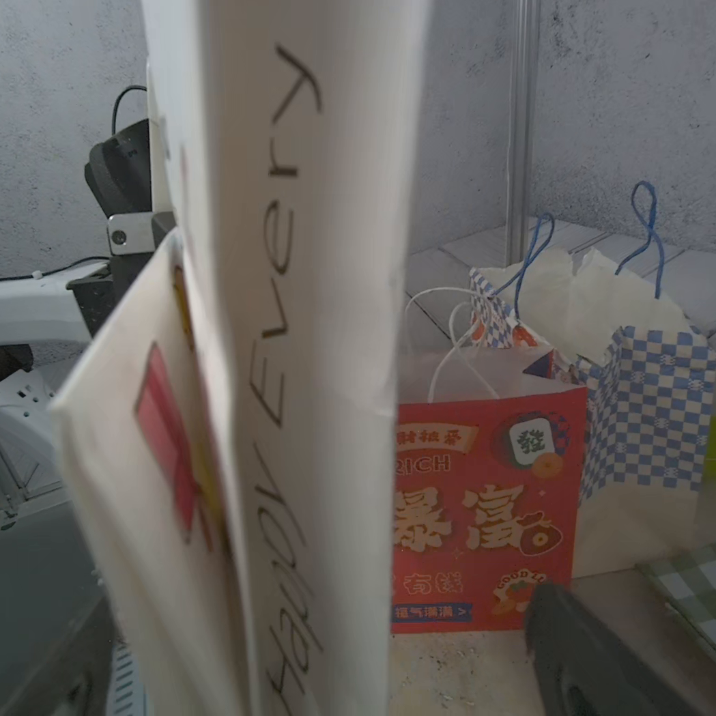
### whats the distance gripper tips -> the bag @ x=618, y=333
17.4 inches

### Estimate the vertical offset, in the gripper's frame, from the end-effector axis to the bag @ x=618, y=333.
4.2 inches down

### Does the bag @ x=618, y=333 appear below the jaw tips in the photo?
no

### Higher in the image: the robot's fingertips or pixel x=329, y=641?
the robot's fingertips

